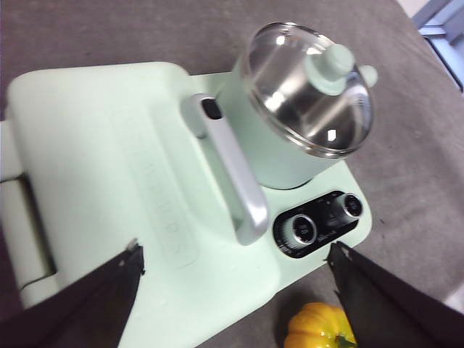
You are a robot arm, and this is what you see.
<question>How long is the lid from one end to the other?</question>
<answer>15.0 centimetres.</answer>
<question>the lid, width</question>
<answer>10.1 centimetres.</answer>
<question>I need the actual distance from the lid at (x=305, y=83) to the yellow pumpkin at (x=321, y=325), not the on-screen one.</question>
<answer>24.6 centimetres.</answer>
